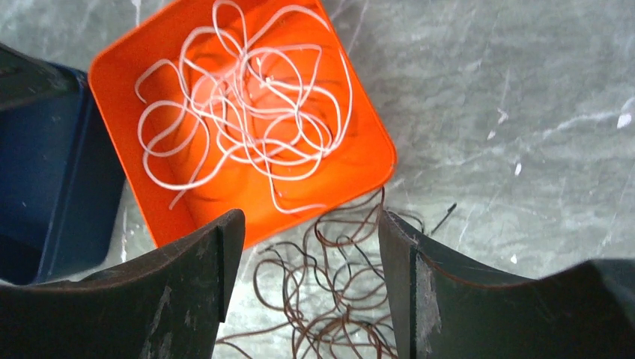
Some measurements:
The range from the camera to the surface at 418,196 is 0.253 m.
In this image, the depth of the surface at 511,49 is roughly 0.239 m.
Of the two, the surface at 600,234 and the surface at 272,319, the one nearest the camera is the surface at 600,234.
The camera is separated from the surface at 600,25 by 0.228 m.
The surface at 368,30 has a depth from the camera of 0.261 m.
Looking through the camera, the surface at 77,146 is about 0.255 m away.
